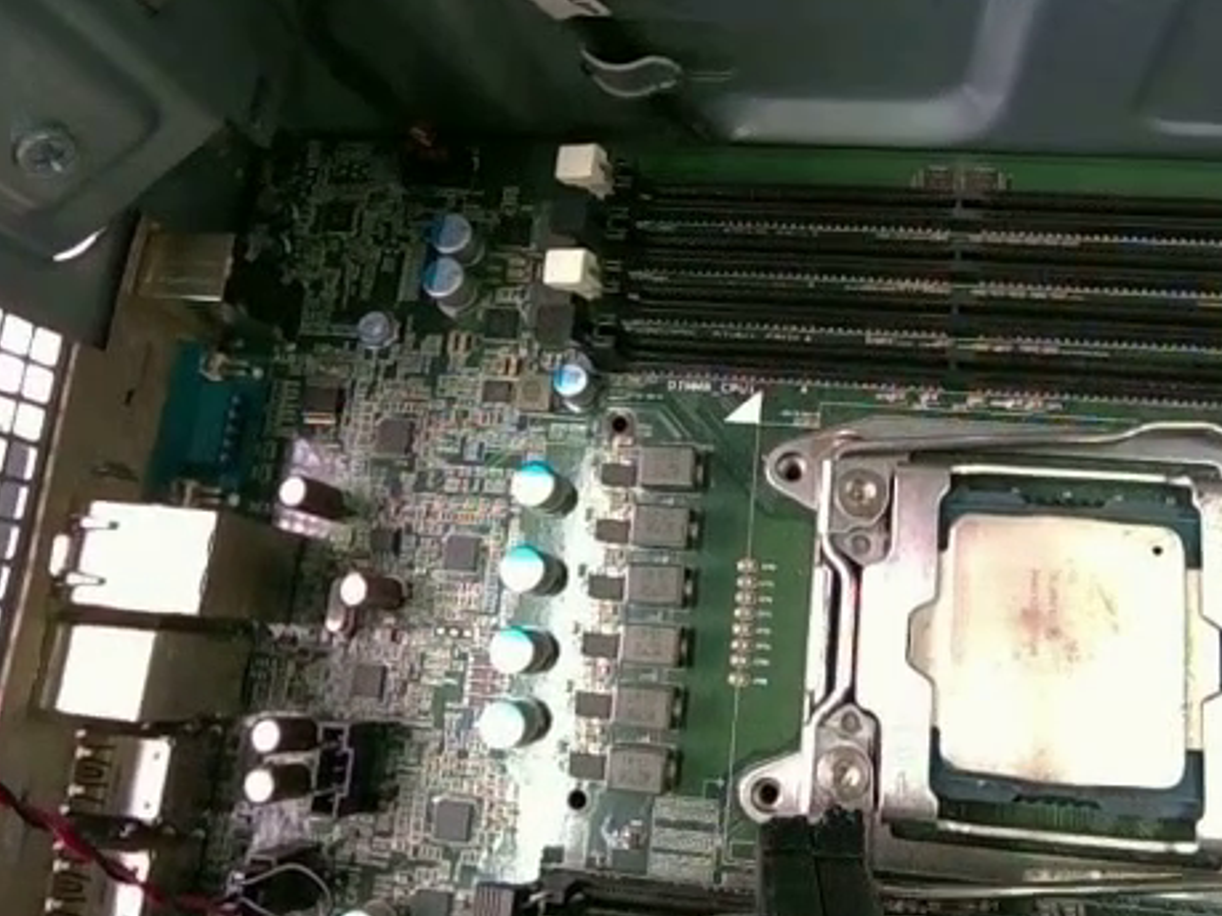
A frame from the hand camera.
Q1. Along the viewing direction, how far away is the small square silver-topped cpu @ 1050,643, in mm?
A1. 170 mm or so.

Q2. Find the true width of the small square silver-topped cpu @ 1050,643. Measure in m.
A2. Close to 0.043 m.

